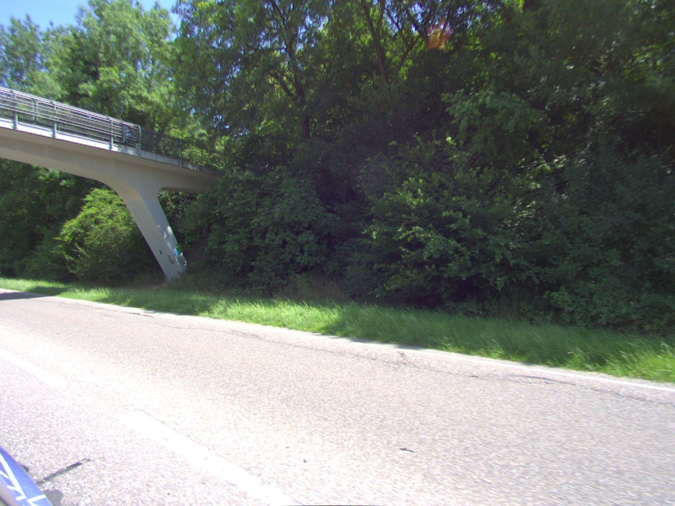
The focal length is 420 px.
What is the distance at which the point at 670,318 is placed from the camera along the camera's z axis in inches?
301

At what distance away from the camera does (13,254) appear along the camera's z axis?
117ft

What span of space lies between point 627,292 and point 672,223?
61.3 inches

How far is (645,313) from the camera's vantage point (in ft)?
26.2

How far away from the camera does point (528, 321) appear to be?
9.31m

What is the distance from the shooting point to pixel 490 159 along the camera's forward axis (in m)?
11.7

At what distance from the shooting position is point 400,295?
11062mm

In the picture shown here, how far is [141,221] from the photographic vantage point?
20192 millimetres

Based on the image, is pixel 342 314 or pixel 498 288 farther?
pixel 498 288

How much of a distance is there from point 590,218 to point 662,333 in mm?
2489

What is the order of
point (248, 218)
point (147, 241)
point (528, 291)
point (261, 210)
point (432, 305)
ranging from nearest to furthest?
point (528, 291)
point (432, 305)
point (261, 210)
point (248, 218)
point (147, 241)

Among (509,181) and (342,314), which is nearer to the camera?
(342,314)

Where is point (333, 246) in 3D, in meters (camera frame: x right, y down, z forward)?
(-0.13, -0.26, 16.04)

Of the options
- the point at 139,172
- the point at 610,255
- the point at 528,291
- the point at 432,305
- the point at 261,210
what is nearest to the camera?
the point at 610,255

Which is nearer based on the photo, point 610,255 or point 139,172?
point 610,255

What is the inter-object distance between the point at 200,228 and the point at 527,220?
15063mm

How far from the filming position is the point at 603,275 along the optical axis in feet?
28.8

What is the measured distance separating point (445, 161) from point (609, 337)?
609 cm

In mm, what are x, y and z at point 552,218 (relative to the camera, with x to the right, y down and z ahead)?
(5226, -825, 10223)

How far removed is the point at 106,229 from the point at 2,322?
13.8 metres

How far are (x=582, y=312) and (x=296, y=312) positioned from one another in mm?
5930

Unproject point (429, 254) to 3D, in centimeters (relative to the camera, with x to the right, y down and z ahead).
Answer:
(225, 4, 1031)

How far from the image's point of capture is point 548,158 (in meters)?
11.9
